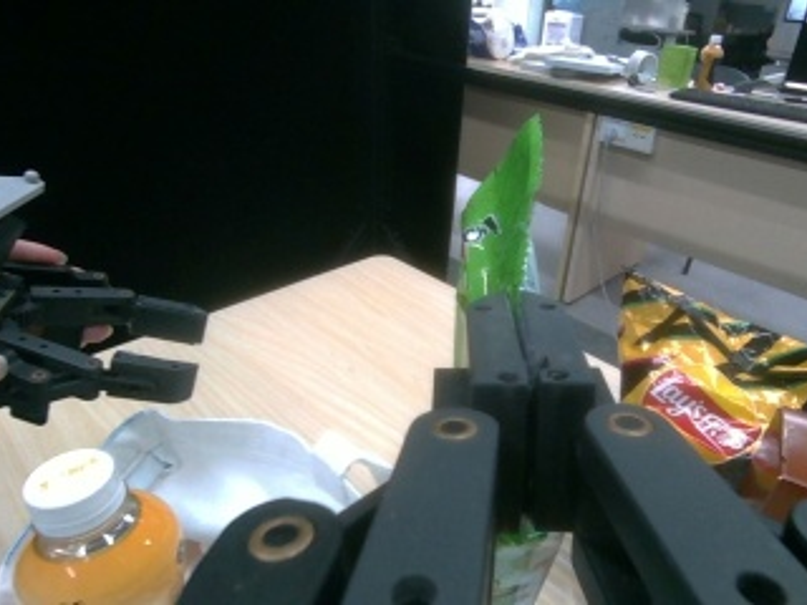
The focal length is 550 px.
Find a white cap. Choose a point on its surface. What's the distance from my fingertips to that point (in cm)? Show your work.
Where the fingertips would meet: pixel (504, 336), depth ≈ 11.2 cm
White cap: pixel (74, 487), depth ≈ 20.5 cm
Forward = object depth - fingertip depth = 20.5 - 11.2 = 9.3 cm
Right of the fingertips ≈ -15.5 cm
Down from the fingertips ≈ 6.3 cm
Total distance = √(forward² + right² + down²) = √(9.3² + (-15.5)² + 6.3²) = 19.1 cm
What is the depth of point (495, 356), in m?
0.09
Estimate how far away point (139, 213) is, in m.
1.21
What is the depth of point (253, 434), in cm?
30.6
